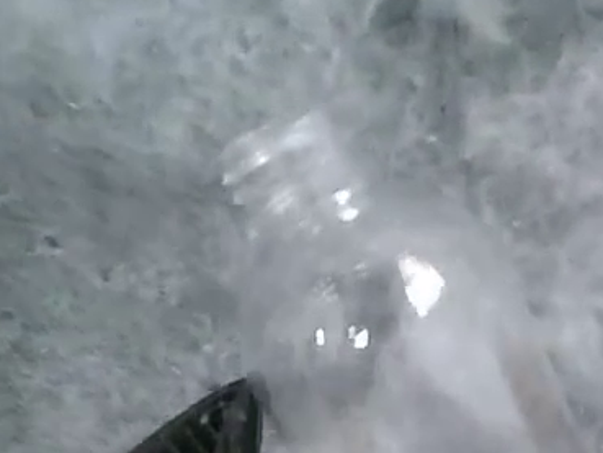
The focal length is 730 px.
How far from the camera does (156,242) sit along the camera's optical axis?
130mm

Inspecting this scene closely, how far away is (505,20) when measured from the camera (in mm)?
127

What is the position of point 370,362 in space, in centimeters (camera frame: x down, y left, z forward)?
(2.4, -1.2, 12.8)

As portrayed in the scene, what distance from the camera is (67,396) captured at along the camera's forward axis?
0.134 meters

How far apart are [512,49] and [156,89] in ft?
0.199

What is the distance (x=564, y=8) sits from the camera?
12.7 centimetres

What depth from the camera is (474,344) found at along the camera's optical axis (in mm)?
129

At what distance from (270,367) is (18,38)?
0.067 m

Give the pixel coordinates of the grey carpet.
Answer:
(0, 139)

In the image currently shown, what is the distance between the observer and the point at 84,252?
0.427 feet

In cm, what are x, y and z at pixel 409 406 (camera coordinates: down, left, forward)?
(3.2, -1.9, 12.9)

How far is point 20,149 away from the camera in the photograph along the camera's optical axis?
0.126 metres

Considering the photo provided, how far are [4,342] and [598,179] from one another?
0.110m

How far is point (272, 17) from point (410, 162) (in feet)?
0.110

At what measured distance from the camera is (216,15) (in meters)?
0.125
